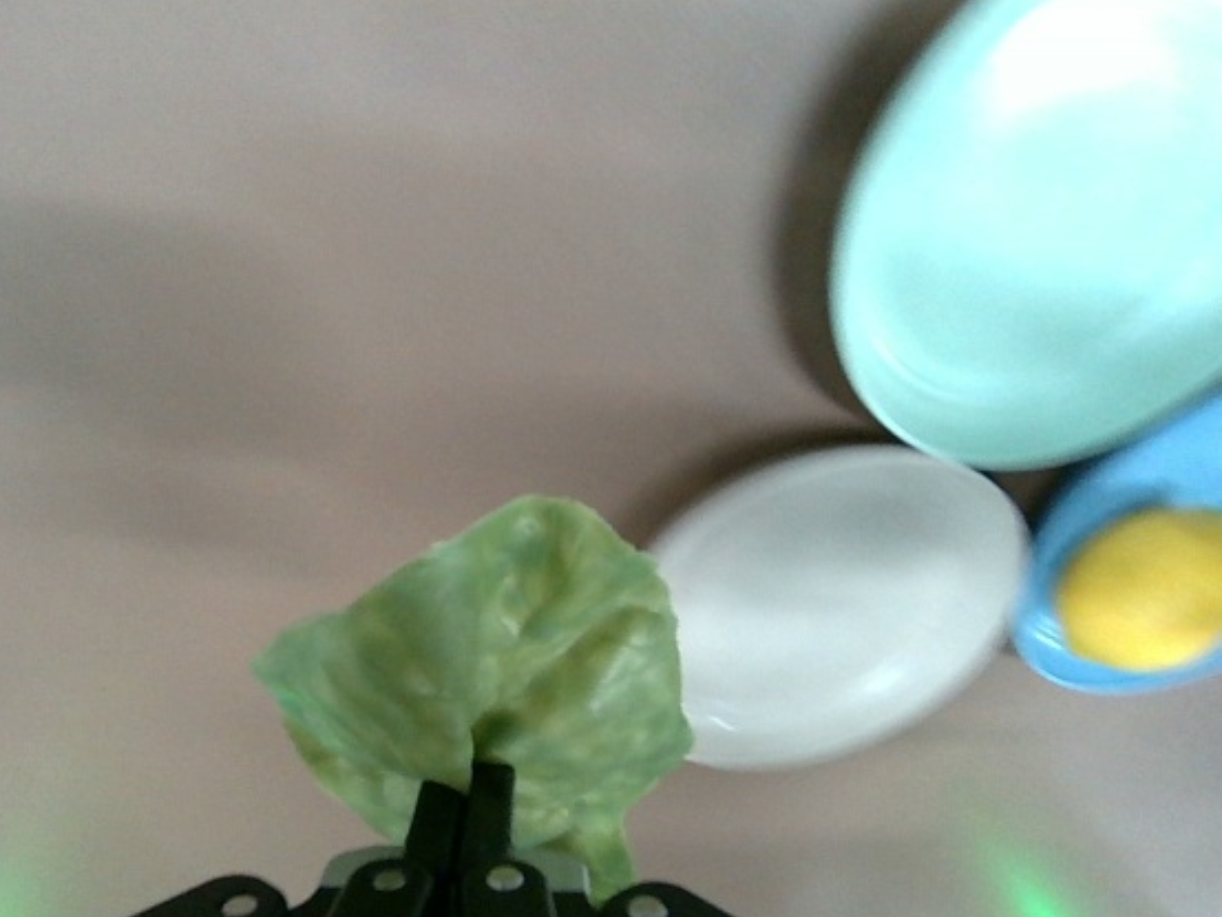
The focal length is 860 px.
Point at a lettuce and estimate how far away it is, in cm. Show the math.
Location: (518, 648)
Endpoints: (359, 813), (674, 633)
Size in the image = √((674 − 359)² + (813 − 633)²) = 363 px
Actual size ≈ 6.8 cm
Depth = focal length × actual size / size in the image = 860 × 6.8 / 363 = 16.1 cm
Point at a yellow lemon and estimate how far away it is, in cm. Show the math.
Location: (1141, 588)
Endpoints: (1139, 513), (1139, 670)
Size in the image = 670 − 513 = 157 px
Actual size ≈ 7.2 cm
Depth = focal length × actual size / size in the image = 860 × 7.2 / 157 = 39.4 cm
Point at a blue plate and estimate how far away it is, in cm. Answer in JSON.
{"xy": [1170, 467], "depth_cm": 38.2}
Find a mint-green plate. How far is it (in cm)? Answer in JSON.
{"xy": [1028, 272], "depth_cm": 31.5}
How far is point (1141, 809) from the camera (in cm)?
59.6
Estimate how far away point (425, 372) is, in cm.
31.9
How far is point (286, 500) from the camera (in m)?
0.34
